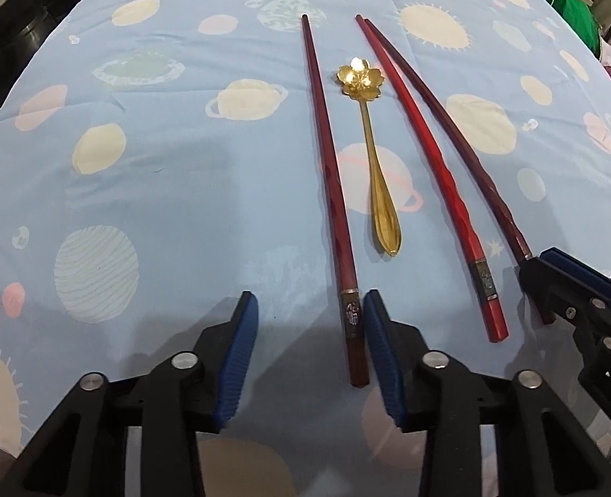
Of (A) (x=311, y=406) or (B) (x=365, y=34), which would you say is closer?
(A) (x=311, y=406)

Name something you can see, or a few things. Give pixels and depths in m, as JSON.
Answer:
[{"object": "gold flower-bowl spoon", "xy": [368, 140], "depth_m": 0.161}]

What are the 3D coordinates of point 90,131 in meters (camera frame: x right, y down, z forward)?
(-0.126, -0.064, 0.150)

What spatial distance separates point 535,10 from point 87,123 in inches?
20.94

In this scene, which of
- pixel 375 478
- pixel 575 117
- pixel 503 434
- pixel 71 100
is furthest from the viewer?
pixel 575 117

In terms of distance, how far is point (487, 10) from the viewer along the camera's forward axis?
235 millimetres

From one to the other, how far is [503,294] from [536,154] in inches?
4.22

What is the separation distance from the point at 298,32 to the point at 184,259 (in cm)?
17.0

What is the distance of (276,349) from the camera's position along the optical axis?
0.406ft

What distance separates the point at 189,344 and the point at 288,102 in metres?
0.132

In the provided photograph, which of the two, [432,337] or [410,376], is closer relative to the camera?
[410,376]

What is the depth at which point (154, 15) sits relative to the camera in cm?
19.1

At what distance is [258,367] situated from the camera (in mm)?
121

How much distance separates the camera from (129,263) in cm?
13.0

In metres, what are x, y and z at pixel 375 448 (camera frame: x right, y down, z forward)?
(0.028, 0.082, 0.112)

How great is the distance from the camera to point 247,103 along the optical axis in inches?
6.41

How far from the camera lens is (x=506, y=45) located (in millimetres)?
211

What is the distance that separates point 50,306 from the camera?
4.65 inches
